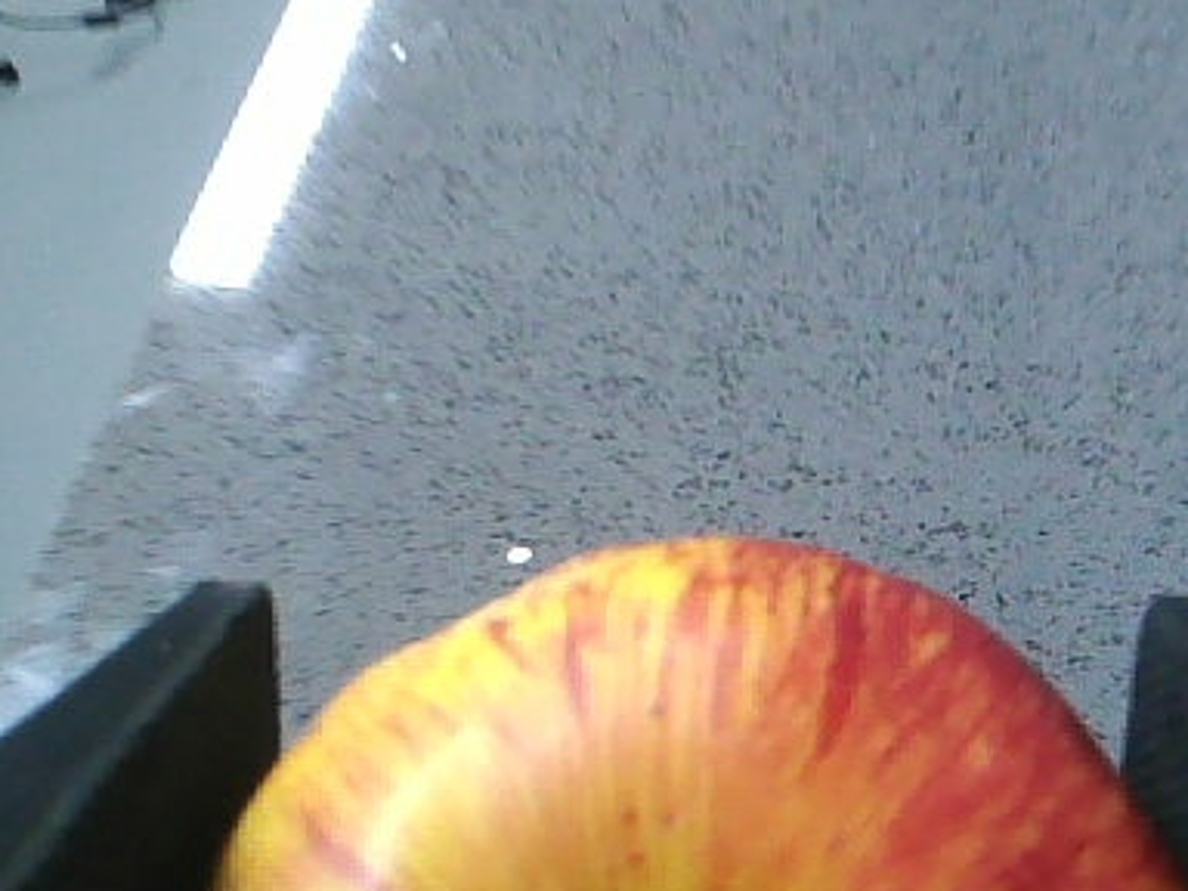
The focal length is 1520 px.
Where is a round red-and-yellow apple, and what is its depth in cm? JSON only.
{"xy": [713, 824], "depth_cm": 9.1}
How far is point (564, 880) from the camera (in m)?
0.090
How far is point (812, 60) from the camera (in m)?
0.564
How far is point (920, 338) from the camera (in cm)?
48.7
